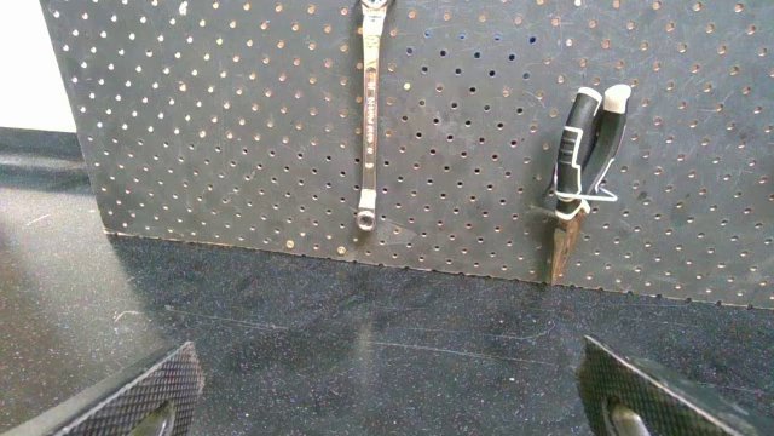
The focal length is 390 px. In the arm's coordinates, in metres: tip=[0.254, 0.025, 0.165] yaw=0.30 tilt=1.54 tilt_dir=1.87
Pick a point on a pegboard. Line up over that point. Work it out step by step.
Pegboard: pixel (215, 84)
Going straight down, the gripper lands: below the image
Error right in the image ~ -0.159 m
Error up in the image ~ 0.270 m
Image right, in the arm's axes = (cos(yaw), sin(yaw)) = (cos(0.30), sin(0.30)) = (0.955, 0.296)
Image up, in the arm's axes = (-sin(yaw), cos(yaw)) = (-0.296, 0.955)
Move = error right * image right + error up * image up = -0.159 * (0.955, 0.296) + 0.270 * (-0.296, 0.955) = (-0.232, 0.211) m
Goal = tip + move = (0.254, 0.025) + (-0.232, 0.211) = (0.022, 0.236) m
Distance to move = sqrt((-0.232)**2 + 0.211**2) = 0.314 m
Lined up already (within 0.02 m)? 0.314 >= 0.02, so no
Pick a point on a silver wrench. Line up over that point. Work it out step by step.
Silver wrench: pixel (371, 36)
Going straight down, the gripper lands: below the image
Error right in the image ~ -0.026 m
Error up in the image ~ 0.251 m
Image right, in the arm's axes = (cos(yaw), sin(yaw)) = (cos(0.30), sin(0.30)) = (0.955, 0.296)
Image up, in the arm's axes = (-sin(yaw), cos(yaw)) = (-0.296, 0.955)
Move = error right * image right + error up * image up = -0.026 * (0.955, 0.296) + 0.251 * (-0.296, 0.955) = (-0.099, 0.232) m
Goal = tip + move = (0.254, 0.025) + (-0.099, 0.232) = (0.155, 0.257) m
Distance to move = sqrt((-0.099)**2 + 0.232**2) = 0.252 m
Lined up already (within 0.02 m)? 0.252 >= 0.02, so no
